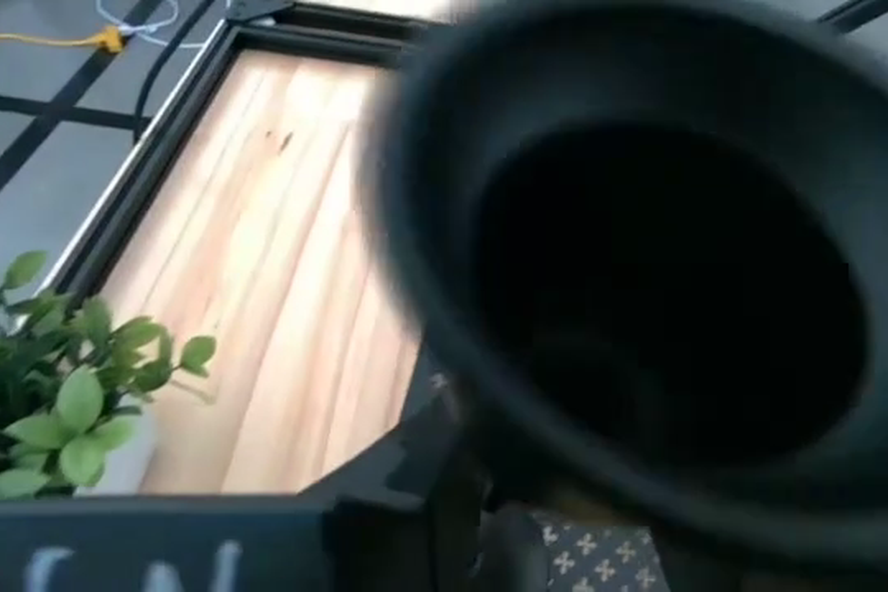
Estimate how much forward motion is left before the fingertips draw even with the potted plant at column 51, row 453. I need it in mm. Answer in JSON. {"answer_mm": 90}
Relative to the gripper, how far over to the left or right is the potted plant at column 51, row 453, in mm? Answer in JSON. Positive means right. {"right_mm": -204}
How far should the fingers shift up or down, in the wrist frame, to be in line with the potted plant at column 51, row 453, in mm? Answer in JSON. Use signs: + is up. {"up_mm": -81}
